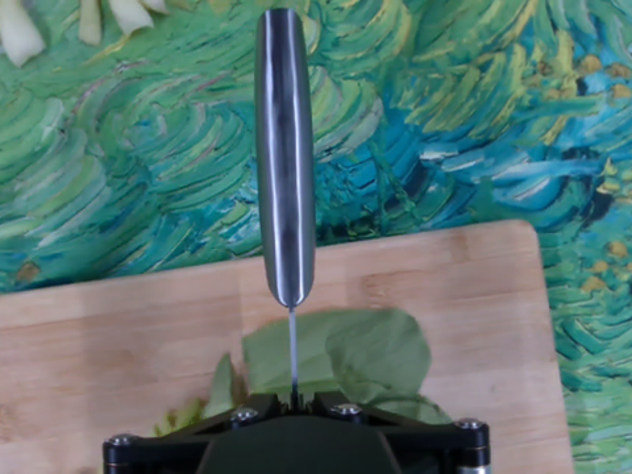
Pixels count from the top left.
How much distance separates the camera from point (x=493, y=61)?
[1] 258 mm
[2] 80 mm
[3] 175 mm
[4] 118 mm

[1]

How far does point (x=349, y=41) lie from the point of view of this shot?
[1] 162 mm
[2] 258 mm
[3] 412 mm

[2]

what is distance of point (x=400, y=174) to the camera
[1] 254 mm
[2] 1648 mm
[3] 474 mm
[4] 884 mm

[1]

What's the depth to point (x=329, y=381)?
[1] 228 mm
[2] 113 mm

[1]

At what distance from the camera does point (x=561, y=71) appear?
[1] 421 mm
[2] 260 mm
[3] 1106 mm
[4] 683 mm

[2]

Need depth of point (x=286, y=365) from the camera.
[1] 438 mm
[2] 820 mm
[3] 234 mm
[4] 125 mm

[3]

What depth does the camera see point (x=493, y=169) at?
[1] 34 mm
[2] 131 mm
[3] 257 mm
[4] 67 mm

[3]

